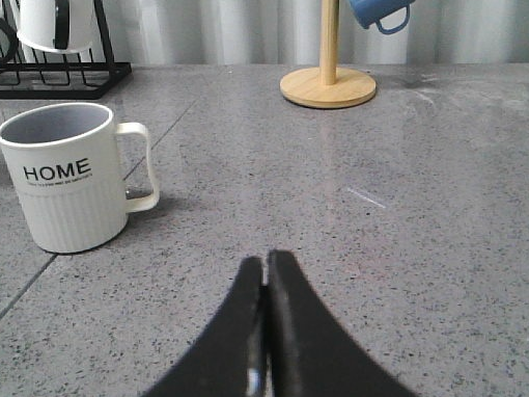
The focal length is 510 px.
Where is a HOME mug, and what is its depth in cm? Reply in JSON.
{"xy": [60, 150], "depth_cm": 35.3}
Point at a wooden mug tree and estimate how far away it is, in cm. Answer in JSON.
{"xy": [325, 87], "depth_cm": 66.7}
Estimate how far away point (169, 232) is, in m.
0.416
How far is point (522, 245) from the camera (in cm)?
37.6
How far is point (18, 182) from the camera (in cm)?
36.9
